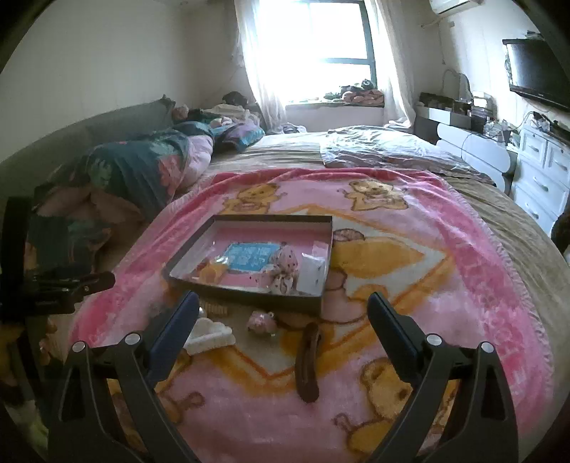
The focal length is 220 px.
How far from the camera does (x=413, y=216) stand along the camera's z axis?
1.562 feet

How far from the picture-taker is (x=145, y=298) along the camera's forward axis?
14.40 inches

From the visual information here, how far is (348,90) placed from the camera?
2321mm

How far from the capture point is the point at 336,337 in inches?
10.62

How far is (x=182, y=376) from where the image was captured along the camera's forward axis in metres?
0.225

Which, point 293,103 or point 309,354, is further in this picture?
point 293,103

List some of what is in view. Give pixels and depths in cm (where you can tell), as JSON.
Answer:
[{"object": "small pink charm", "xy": [262, 321], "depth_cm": 27.6}, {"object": "brown hair clip", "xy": [308, 367], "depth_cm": 22.2}, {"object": "shallow dark box", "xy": [246, 292], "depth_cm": 31.2}, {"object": "grey sheet", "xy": [392, 150]}]

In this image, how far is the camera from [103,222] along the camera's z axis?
1.725 feet

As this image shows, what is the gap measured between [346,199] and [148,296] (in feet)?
1.807

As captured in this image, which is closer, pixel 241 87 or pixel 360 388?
pixel 360 388

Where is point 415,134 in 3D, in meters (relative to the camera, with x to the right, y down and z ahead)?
(1.667, -1.252, 2.168)

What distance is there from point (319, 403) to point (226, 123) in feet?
7.105

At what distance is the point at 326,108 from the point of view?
8.071 ft

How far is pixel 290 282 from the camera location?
13.00 inches

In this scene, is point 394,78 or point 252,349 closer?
point 252,349

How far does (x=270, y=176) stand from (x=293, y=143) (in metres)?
0.674

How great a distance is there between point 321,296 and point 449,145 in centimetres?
221.9

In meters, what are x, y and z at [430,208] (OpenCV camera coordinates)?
(0.403, -0.070, 0.498)
